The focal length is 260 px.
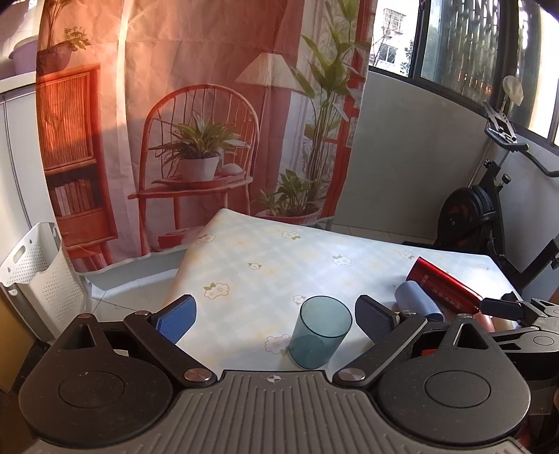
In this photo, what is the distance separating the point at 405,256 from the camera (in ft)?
1.952

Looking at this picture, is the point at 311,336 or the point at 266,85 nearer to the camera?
the point at 311,336

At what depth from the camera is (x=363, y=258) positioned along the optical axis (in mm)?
569

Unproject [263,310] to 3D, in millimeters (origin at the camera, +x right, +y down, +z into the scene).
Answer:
(-19, 120, 411)

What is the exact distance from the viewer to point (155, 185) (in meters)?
0.774

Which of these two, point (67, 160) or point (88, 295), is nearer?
point (67, 160)

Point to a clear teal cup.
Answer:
(320, 331)

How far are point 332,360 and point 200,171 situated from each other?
2.335ft

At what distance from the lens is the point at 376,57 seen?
3.781 feet

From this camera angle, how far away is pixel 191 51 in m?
0.579

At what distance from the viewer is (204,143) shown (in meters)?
0.784

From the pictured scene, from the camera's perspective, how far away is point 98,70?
1.521 ft

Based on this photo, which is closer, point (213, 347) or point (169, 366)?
point (169, 366)

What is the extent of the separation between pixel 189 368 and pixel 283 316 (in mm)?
357

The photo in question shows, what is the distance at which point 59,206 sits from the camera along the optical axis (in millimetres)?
597

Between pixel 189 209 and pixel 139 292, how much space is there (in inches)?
16.23

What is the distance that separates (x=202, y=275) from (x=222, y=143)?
0.526 m

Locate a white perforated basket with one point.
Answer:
[35, 275]

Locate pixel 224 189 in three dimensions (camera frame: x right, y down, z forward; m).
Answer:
(-0.185, -0.169, 0.921)

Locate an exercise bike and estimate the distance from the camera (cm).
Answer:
(489, 209), 99.6 cm
